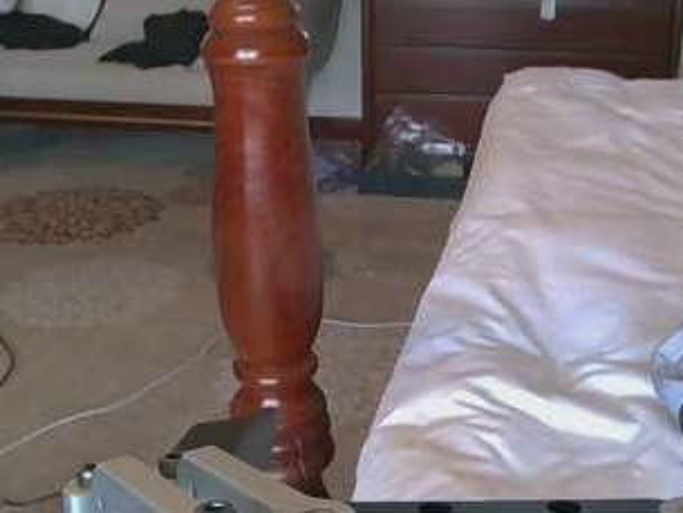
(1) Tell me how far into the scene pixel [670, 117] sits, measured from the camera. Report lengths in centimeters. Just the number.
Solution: 142.0
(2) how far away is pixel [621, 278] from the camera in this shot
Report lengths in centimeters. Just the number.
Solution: 75.8
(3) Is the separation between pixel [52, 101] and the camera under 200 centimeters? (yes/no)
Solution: No
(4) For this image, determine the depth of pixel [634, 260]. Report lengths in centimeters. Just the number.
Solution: 78.6
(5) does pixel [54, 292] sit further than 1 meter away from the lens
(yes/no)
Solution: Yes
